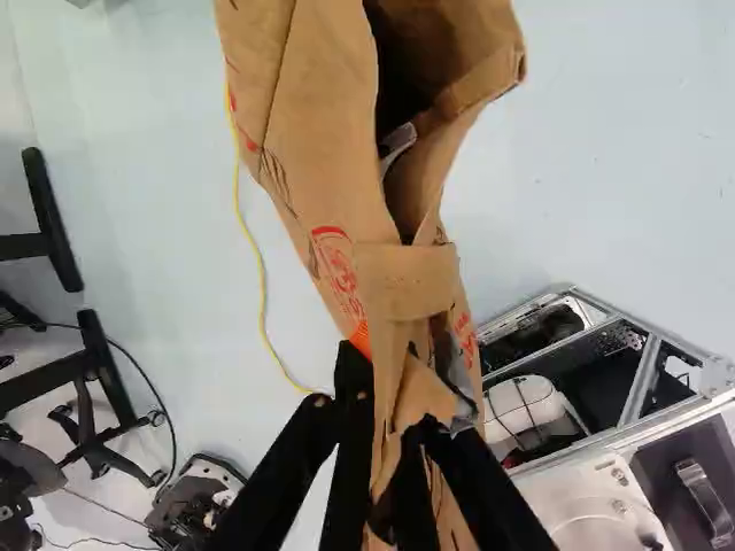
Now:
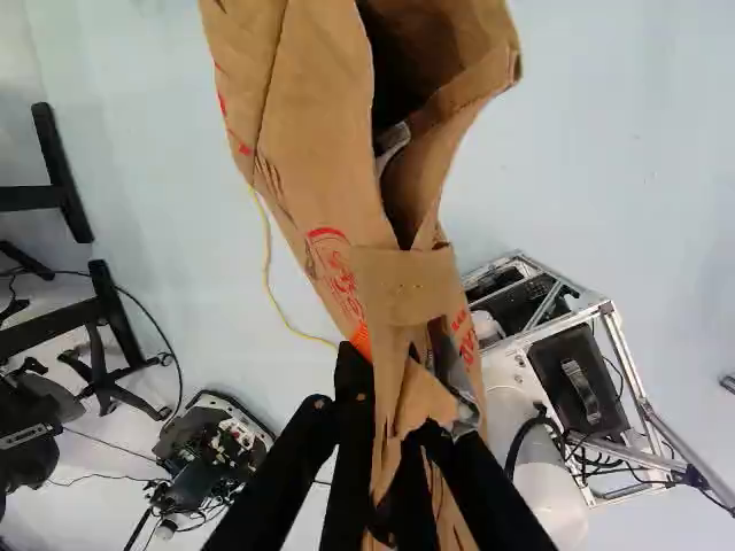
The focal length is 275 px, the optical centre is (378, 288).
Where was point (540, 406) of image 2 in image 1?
[651, 544]
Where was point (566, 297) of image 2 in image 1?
[672, 362]
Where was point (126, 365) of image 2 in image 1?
[117, 424]
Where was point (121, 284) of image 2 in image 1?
[111, 336]
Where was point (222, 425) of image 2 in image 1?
[216, 498]
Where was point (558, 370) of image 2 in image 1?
[670, 476]
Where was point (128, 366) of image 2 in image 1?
[118, 425]
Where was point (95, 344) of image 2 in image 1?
[84, 402]
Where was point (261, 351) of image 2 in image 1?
[260, 410]
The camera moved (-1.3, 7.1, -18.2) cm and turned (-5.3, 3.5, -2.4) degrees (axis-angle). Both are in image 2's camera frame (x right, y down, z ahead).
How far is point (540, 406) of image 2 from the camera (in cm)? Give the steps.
Same point in image 1: (651, 544)
Lens distortion: too large to triangulate
Estimated depth ≈ 58.6 cm
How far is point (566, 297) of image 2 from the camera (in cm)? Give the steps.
Same point in image 1: (672, 362)
Lens distortion: too large to triangulate
Estimated depth ≈ 65.3 cm
